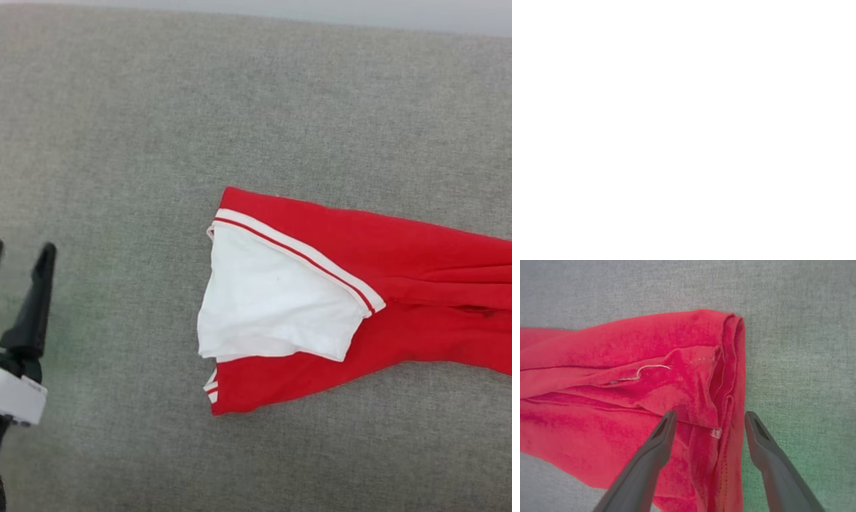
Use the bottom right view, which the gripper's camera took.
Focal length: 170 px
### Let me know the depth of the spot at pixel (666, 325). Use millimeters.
The camera is 116 mm from the spot at pixel (666, 325).

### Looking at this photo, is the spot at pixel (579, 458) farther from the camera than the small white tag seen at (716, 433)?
yes

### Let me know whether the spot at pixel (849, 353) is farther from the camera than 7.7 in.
no

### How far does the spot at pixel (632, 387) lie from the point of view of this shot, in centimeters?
It's 12.3 cm away.

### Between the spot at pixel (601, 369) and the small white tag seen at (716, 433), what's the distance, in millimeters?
It's about 95 mm.

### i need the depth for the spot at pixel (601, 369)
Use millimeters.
Estimated at 133 mm.

